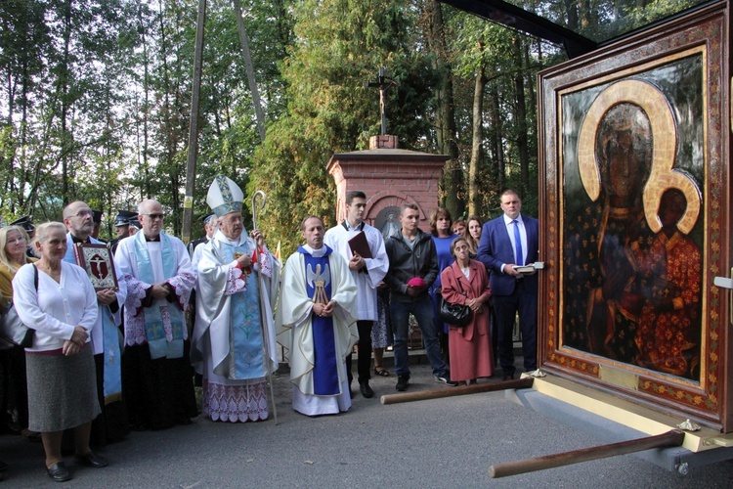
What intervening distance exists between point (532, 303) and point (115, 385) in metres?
3.97

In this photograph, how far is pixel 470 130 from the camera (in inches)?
979

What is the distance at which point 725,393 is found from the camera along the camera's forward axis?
2768mm

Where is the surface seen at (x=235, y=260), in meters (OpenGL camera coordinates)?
(-1.21, -0.15, -5.67)

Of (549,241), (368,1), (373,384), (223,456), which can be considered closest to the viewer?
(549,241)

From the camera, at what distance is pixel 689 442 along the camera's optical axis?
2.76 metres

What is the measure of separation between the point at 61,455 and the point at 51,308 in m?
1.08

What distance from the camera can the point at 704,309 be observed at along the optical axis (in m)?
2.82

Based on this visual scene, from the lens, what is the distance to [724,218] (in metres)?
2.69

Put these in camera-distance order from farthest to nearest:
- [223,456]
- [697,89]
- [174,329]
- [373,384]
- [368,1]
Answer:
1. [368,1]
2. [373,384]
3. [174,329]
4. [223,456]
5. [697,89]

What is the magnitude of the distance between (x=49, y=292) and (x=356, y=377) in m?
3.88

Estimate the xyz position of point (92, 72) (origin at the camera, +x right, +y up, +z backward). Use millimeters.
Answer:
(-11365, 7111, -25641)

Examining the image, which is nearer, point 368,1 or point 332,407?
point 332,407

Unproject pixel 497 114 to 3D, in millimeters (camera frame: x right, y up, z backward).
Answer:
(4832, 4760, -22734)

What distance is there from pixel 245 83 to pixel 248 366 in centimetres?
2233

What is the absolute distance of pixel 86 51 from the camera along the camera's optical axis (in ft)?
82.5

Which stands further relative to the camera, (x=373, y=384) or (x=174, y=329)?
(x=373, y=384)

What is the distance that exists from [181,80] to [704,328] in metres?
27.7

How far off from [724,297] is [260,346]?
4.02 metres

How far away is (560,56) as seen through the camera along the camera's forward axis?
4.43m

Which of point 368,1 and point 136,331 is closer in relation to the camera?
point 136,331

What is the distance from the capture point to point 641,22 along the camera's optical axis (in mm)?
3443

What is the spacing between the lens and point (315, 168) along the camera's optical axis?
16.3 meters
